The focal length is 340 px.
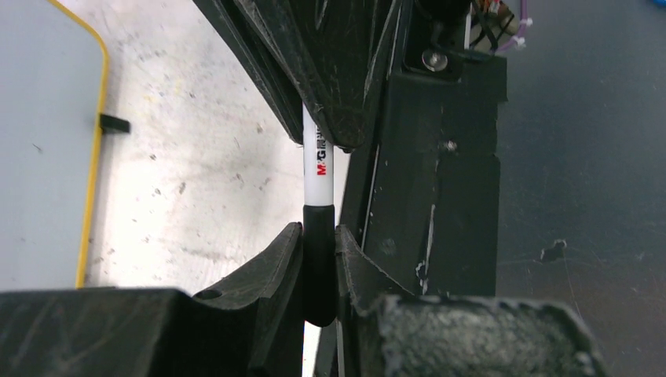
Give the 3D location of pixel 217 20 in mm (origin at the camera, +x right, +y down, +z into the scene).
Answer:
(-34, -52, 101)

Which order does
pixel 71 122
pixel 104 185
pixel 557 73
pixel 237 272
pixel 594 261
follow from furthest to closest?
pixel 557 73, pixel 594 261, pixel 104 185, pixel 71 122, pixel 237 272

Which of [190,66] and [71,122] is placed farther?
[190,66]

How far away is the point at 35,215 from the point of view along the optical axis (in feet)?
0.840

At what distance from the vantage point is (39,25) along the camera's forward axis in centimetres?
27.8

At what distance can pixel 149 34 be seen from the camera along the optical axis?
0.375m

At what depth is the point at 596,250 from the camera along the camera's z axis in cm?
35.3

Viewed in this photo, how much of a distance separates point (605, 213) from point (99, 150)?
0.533 metres

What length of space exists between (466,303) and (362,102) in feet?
0.271

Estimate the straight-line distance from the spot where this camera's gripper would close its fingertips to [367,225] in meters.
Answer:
0.195

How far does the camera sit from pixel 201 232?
12.60 inches

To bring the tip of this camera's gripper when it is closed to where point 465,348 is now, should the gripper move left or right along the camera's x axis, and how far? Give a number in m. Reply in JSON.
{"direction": "right", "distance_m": 0.017}

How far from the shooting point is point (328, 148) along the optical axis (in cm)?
10.7

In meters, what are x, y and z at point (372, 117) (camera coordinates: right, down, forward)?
(0.046, -0.083, 0.375)

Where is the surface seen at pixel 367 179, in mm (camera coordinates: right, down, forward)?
(37, -14, 353)

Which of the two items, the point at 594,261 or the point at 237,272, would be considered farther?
the point at 594,261

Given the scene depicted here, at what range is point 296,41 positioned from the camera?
0.089 metres

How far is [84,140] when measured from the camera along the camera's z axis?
11.97 inches

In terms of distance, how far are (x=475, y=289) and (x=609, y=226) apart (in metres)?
0.173

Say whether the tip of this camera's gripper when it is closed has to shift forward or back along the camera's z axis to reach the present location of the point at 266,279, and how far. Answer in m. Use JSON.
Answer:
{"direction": "back", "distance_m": 0.065}

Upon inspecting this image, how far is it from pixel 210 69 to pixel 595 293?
0.466 meters

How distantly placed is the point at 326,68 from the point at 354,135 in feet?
0.071

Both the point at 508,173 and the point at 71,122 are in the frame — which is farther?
the point at 508,173

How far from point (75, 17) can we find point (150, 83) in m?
0.080

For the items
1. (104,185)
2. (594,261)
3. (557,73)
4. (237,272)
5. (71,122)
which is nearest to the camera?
(237,272)

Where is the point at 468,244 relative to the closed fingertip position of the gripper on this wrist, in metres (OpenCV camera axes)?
(0.143, 0.035, 0.190)

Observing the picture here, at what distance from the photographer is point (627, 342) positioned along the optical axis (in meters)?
0.329
